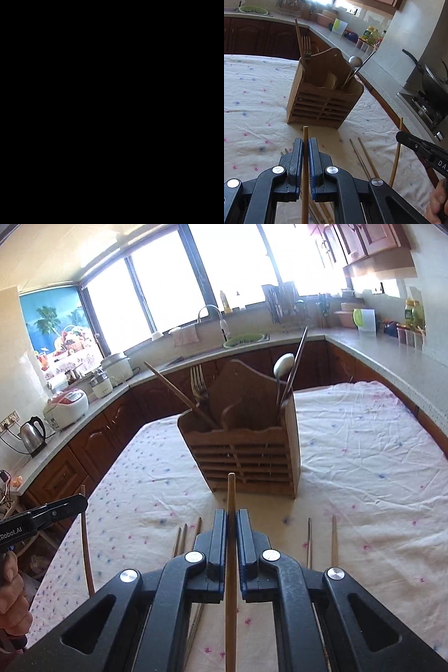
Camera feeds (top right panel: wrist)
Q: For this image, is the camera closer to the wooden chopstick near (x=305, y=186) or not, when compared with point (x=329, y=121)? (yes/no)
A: yes
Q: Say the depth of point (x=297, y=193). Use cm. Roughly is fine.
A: It's about 6 centimeters away.
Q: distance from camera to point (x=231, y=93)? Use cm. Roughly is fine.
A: Somewhere near 31 centimeters.
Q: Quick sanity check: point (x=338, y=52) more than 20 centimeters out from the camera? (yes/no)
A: yes
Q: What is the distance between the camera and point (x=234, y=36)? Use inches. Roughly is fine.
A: Roughly 35 inches.
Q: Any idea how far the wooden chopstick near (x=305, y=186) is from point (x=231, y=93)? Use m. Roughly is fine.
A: 0.33 meters or so.
